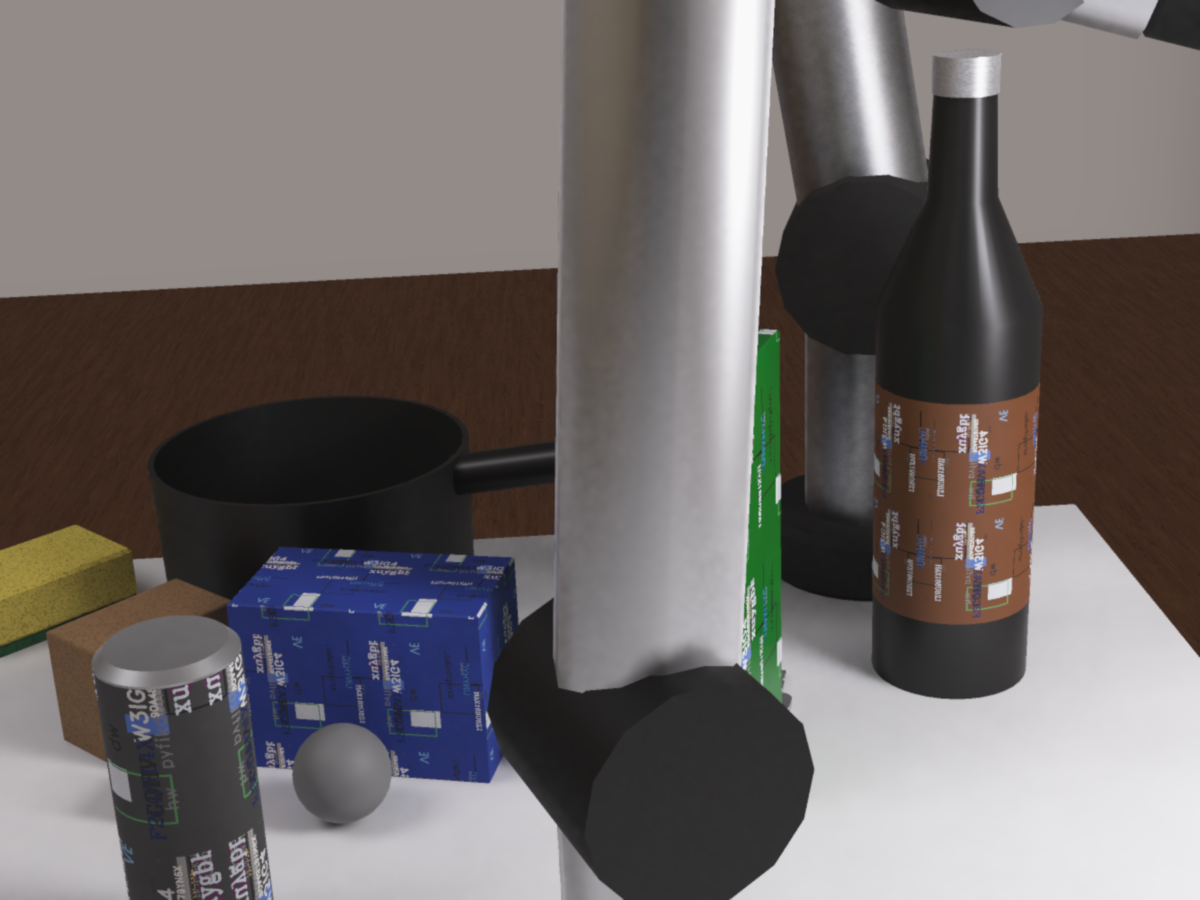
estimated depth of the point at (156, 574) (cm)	102
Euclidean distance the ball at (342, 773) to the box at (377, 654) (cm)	6
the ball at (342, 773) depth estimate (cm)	74
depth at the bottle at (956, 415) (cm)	79
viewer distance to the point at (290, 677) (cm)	79
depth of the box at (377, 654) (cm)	78
